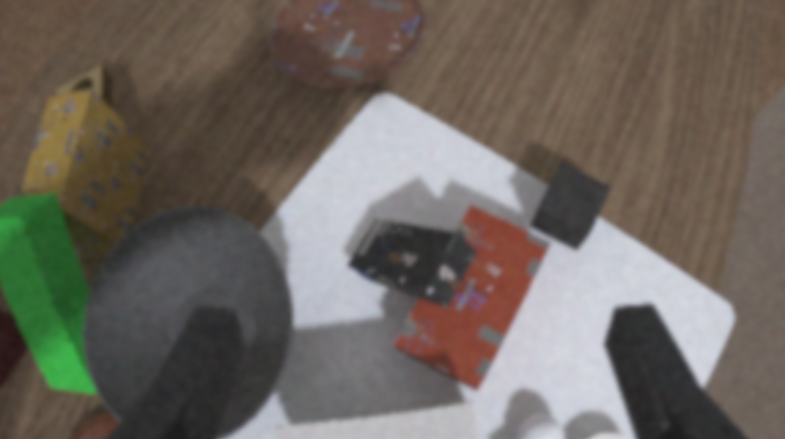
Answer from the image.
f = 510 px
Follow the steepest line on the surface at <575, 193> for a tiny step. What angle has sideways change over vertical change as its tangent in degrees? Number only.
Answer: 90
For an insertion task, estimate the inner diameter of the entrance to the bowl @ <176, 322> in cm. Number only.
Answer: 16.7
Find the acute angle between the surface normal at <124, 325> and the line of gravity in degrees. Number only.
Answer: 51
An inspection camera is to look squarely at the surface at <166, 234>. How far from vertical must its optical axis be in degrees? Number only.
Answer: 56
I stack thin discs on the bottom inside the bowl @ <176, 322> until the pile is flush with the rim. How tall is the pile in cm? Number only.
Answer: 5.8
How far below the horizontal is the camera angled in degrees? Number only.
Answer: 68
